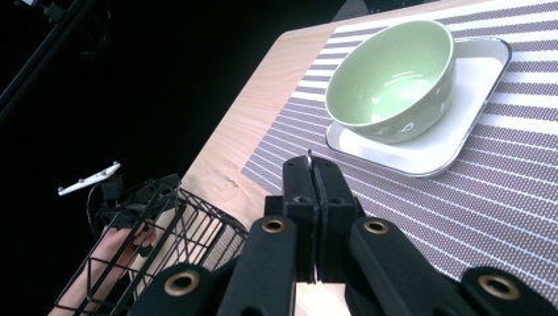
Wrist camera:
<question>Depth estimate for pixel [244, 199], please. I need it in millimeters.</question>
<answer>Pixel [244, 199] sits about 427 mm away.</answer>
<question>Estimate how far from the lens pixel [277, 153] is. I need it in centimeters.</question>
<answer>It's about 43.0 cm away.</answer>
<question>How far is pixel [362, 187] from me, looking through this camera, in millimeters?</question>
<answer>I'd estimate 298 mm.</answer>
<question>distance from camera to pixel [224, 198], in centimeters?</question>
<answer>That's 46.6 cm.</answer>
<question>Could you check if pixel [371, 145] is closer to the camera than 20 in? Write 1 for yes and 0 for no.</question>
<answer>1</answer>
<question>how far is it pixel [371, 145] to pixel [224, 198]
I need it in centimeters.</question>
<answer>25.7 cm</answer>
